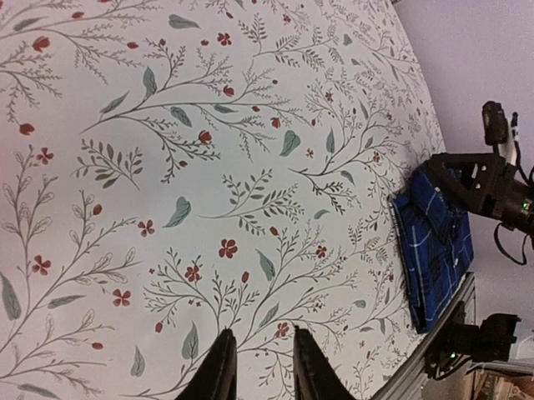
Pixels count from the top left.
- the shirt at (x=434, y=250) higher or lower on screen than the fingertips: higher
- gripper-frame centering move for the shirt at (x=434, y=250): right: 251 mm / down: 143 mm
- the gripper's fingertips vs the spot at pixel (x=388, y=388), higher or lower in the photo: higher
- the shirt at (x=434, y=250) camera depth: 366 mm
